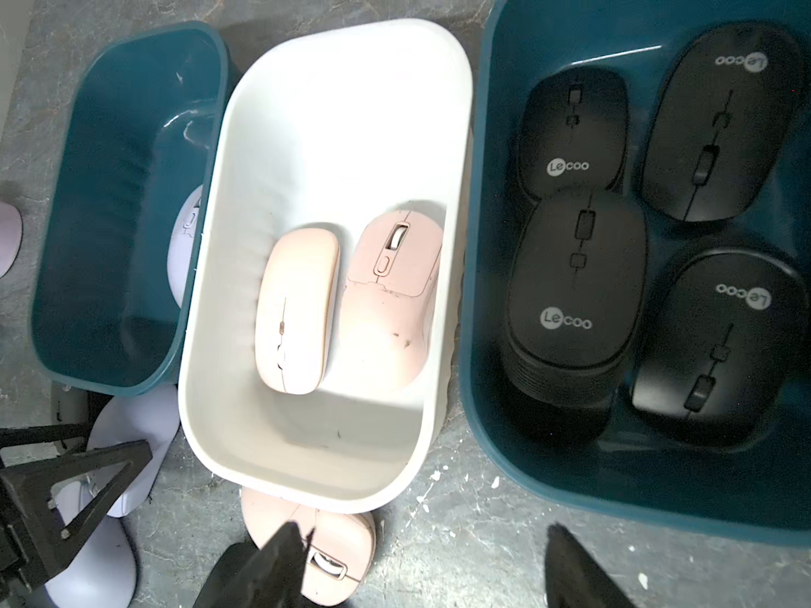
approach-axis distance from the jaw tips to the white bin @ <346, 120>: 22 centimetres
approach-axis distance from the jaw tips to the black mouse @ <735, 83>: 14 centimetres
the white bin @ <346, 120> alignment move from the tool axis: left 6 centimetres and up 9 centimetres
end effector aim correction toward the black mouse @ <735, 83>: right 14 centimetres and up 11 centimetres
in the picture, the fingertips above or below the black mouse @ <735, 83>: below
